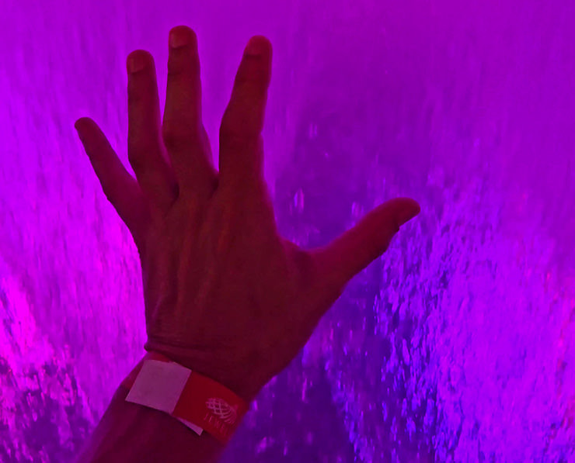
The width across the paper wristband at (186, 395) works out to 2.5 cm.
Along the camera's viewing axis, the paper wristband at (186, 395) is 43.4 cm out.
